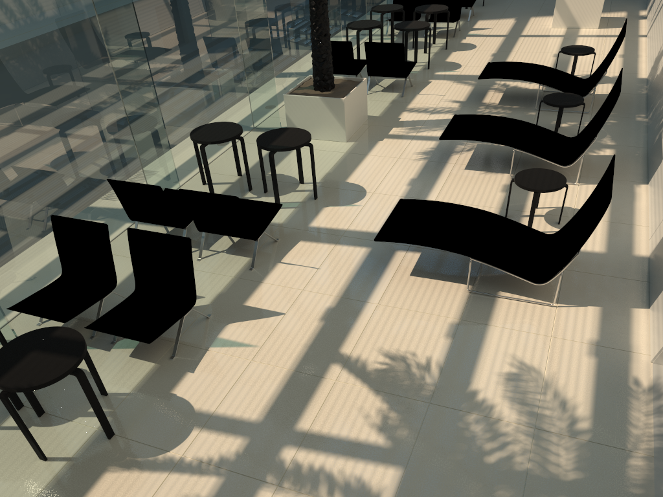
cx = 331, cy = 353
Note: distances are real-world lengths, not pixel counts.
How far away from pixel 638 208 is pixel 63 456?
21.8 feet

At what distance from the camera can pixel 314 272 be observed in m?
6.10

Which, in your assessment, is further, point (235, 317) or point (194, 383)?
point (235, 317)

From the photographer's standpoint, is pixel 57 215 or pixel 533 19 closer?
pixel 57 215

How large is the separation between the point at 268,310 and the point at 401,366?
153cm

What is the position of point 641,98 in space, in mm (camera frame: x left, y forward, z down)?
(-5111, 9313, -4217)

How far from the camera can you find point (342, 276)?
6.01m

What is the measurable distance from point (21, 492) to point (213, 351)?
75.3 inches

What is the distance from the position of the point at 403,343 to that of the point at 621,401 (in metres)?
1.84

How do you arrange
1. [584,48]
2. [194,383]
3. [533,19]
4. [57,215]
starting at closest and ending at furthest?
[194,383], [57,215], [584,48], [533,19]

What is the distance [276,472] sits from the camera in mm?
4159

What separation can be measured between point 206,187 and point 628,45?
9533 millimetres

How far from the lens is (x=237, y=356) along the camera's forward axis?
515 cm

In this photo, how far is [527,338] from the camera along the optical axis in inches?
200

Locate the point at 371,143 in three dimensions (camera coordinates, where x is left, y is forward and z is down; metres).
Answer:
(-0.61, 8.60, -3.19)

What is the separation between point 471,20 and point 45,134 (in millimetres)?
12019

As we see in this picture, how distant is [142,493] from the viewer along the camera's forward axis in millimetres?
4099

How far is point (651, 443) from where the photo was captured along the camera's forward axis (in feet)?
13.6

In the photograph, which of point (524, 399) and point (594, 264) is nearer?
point (524, 399)

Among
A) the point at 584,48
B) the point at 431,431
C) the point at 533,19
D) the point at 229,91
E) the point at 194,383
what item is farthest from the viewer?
the point at 533,19

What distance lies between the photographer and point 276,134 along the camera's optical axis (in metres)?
7.06

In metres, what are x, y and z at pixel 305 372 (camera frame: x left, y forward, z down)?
(0.22, 4.94, 0.17)

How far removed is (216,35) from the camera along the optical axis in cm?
795
